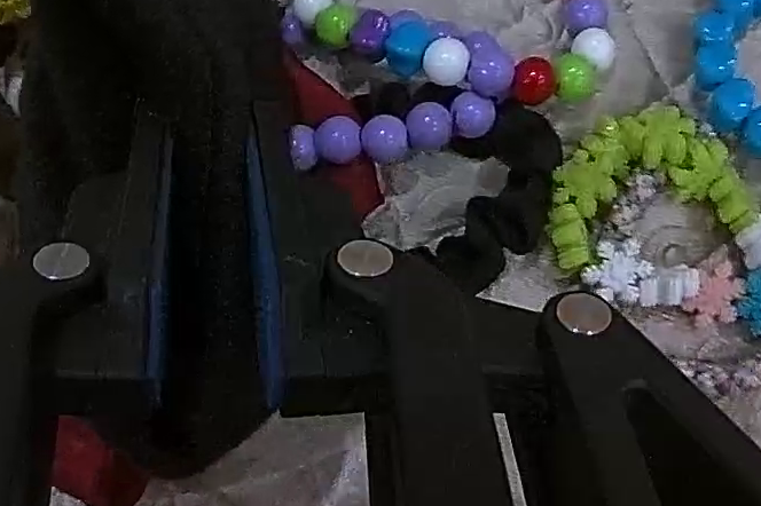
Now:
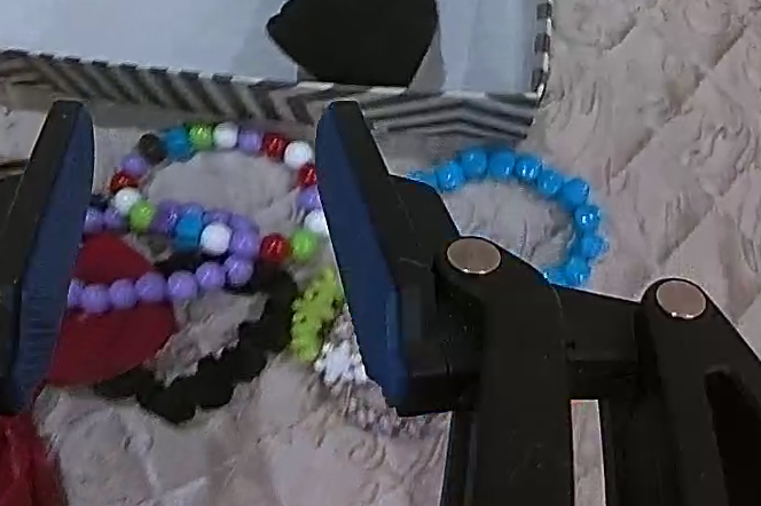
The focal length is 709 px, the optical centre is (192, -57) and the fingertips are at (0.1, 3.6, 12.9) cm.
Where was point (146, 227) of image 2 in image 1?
[340, 42]
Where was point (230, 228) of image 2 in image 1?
[468, 46]
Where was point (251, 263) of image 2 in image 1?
[494, 105]
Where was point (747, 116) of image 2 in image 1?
out of view
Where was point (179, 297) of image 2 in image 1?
[381, 155]
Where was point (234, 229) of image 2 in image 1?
[473, 48]
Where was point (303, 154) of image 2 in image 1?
out of view
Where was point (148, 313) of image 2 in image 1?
[334, 178]
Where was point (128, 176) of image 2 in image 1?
out of view
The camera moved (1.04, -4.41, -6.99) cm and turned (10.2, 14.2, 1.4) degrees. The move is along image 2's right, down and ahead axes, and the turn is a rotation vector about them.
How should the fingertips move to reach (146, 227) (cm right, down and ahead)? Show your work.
Same point in image 1: (340, 42)
Lens distortion: too large to triangulate
Depth ≈ 21.3 cm
Right of the camera ≈ -1.5 cm
Down from the camera ≈ 9.1 cm
Offset = (right, down, depth) - fingertips = (-1.5, 9.1, 21.3) - (0.1, 3.6, 12.9) = (-1.6, 5.5, 8.4) cm
Between the fingers? no
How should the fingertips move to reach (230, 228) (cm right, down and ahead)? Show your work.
Same point in image 1: (468, 46)
Lens distortion: too large to triangulate
Depth ≈ 20.5 cm
Right of the camera ≈ 1.2 cm
Down from the camera ≈ 8.7 cm
Offset = (right, down, depth) - fingertips = (1.2, 8.7, 20.5) - (0.1, 3.6, 12.9) = (1.1, 5.1, 7.6) cm
Between the fingers? no
